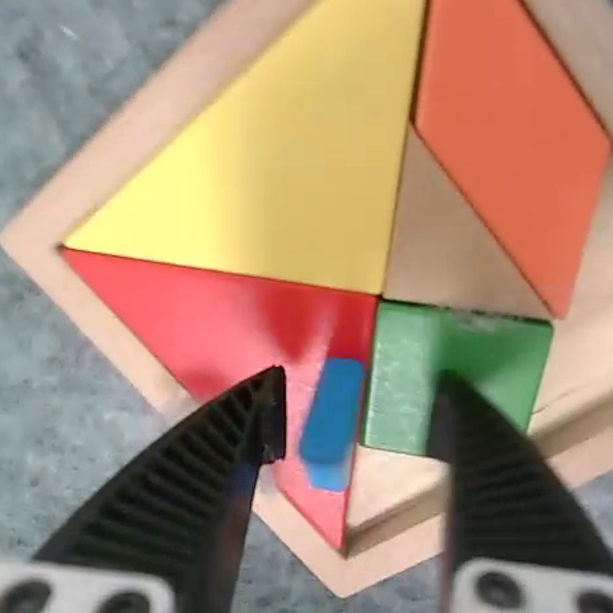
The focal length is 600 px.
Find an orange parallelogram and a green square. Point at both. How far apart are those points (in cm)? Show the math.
Orange parallelogram: pixel (504, 122), depth: about 10.7 cm
Green square: pixel (404, 384), depth: about 12.7 cm
Offset in the image plane: about 5.2 cm
Depth offset = 12.7 - 10.7 = 2.0 cm
Distance = sqrt(offset in the image plane^2 + depth offset^2) = sqrt(5.2^2 + 2.0^2) = 5.6 cm
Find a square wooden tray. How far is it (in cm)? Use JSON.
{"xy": [100, 174], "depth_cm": 12.2}
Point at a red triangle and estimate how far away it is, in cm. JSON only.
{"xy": [233, 321], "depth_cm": 12.9}
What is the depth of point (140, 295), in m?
0.130
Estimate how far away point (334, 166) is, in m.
0.114
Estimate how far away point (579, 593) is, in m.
0.073
